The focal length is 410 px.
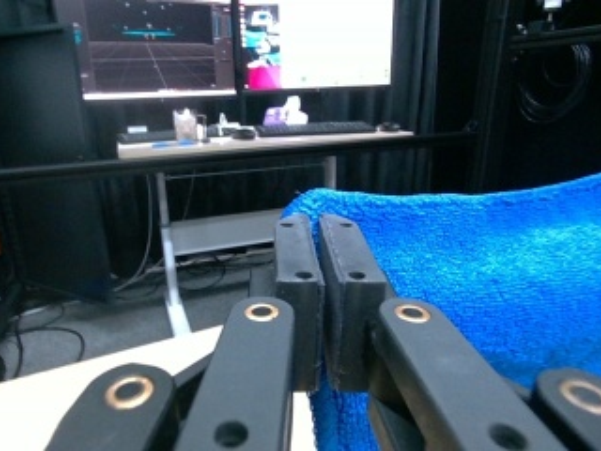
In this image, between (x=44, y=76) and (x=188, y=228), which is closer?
(x=44, y=76)

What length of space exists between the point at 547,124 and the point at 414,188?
4.243 ft

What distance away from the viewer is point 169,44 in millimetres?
1421

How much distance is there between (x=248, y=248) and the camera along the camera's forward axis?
7.408ft

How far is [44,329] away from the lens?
1.54 metres

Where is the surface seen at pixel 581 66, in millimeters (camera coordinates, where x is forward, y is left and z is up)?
(1227, -807, 459)

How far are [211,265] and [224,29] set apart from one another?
45.14 inches

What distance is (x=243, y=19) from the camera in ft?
4.98

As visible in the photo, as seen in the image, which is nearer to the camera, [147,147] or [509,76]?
[147,147]

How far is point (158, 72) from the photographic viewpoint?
4.672ft

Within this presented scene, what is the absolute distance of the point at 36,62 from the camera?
1.30 meters

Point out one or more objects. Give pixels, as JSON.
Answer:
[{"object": "terry cloth", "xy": [534, 273]}, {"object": "desk", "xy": [258, 141]}]

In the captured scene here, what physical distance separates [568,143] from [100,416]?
1.53 metres

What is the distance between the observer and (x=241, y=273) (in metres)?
2.05

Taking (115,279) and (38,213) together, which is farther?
(115,279)

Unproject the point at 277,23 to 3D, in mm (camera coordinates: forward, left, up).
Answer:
(1546, 92, 772)

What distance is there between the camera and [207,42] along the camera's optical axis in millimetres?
1492

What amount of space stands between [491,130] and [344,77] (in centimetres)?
60.0
